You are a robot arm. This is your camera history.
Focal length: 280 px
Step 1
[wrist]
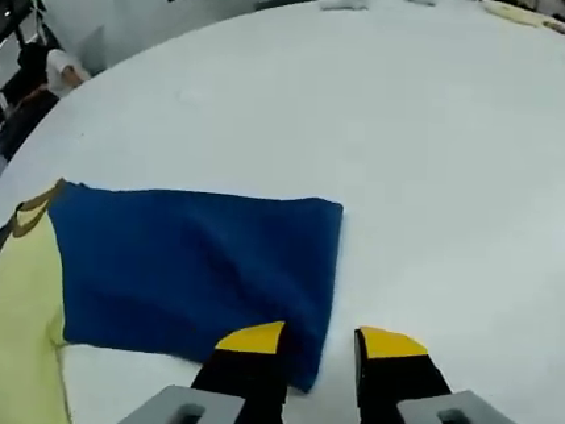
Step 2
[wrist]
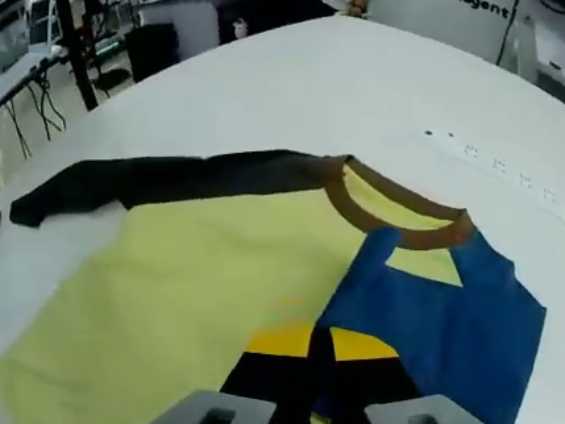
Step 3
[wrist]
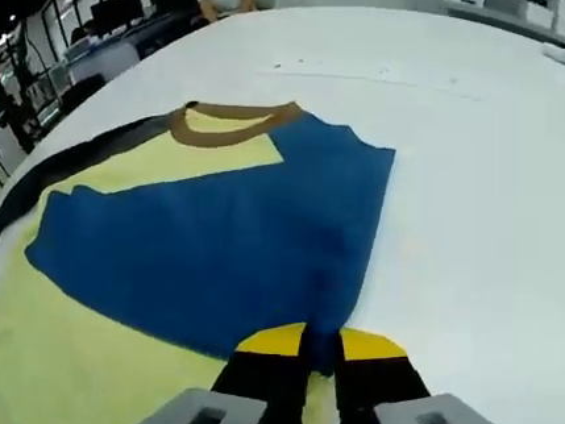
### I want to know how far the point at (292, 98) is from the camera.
I'd estimate 27.3 cm.

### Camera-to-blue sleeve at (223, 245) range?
Close to 15.2 cm.

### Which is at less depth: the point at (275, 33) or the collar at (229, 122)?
That's the collar at (229, 122).

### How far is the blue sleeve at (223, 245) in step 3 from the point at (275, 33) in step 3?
roughly 52.0 cm

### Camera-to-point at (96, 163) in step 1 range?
I'd estimate 28.9 cm.

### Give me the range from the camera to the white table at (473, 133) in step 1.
Around 18.6 cm.

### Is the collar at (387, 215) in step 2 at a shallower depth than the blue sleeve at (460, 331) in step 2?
no

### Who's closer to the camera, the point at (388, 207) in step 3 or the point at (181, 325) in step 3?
The point at (181, 325) in step 3, it seems.

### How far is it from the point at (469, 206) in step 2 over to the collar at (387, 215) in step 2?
About 9.4 cm.

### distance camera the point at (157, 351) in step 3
12.2 cm, roughly.

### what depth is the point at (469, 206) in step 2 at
It's 22.4 cm away.

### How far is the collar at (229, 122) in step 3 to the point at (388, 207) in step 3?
roughly 16.5 cm

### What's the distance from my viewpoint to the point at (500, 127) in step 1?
It's 18.4 cm away.

